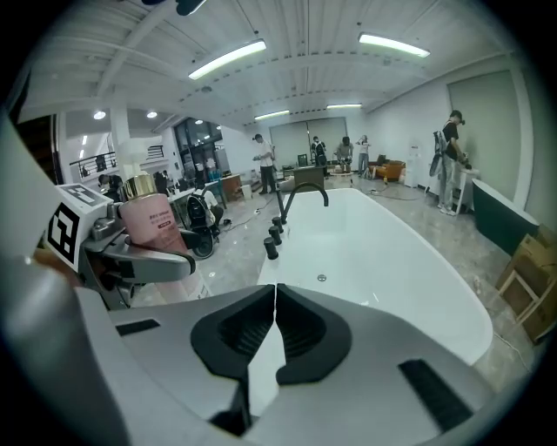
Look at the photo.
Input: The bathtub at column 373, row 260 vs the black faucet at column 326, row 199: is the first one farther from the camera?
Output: Yes
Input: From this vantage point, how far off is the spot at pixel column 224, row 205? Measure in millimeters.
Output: 3577 millimeters
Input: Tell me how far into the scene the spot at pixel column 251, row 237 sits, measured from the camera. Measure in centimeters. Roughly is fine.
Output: 193 centimeters
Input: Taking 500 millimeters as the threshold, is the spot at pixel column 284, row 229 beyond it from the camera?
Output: Yes
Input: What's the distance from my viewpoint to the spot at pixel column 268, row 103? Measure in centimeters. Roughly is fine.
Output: 330 centimeters
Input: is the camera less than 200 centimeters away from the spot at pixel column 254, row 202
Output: No
